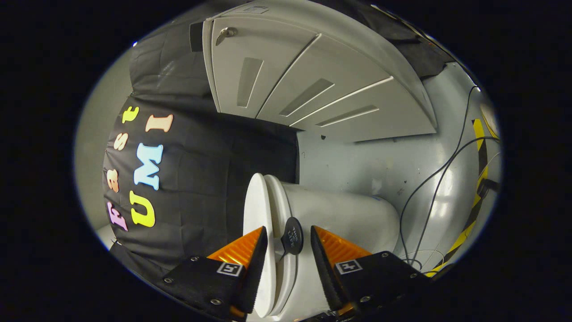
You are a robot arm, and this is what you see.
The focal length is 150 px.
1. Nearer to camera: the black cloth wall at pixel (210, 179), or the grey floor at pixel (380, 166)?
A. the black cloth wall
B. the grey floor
B.
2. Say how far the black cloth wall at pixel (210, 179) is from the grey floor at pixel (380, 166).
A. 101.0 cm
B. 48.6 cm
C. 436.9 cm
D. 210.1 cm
A.
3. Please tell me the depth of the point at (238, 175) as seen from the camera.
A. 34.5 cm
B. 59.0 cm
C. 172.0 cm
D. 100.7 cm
D.
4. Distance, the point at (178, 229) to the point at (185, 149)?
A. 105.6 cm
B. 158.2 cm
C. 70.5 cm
C.
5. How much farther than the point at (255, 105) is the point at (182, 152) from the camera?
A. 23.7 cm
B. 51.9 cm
B.
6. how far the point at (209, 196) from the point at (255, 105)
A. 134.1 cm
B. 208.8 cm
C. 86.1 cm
C.
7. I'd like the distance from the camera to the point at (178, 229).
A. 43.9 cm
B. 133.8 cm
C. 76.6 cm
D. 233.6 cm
C.
